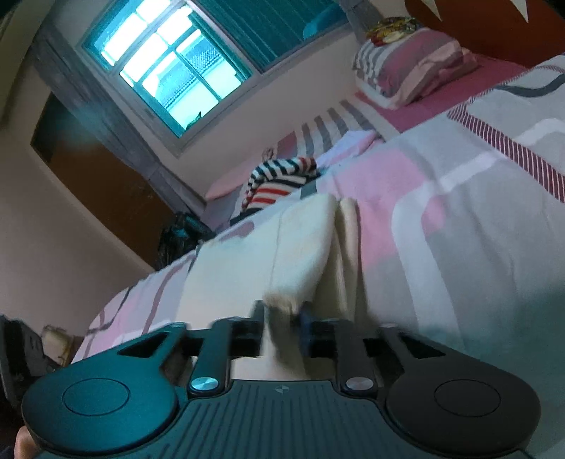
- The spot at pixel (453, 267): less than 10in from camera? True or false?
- true
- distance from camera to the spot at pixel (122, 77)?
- I'd estimate 1520mm.
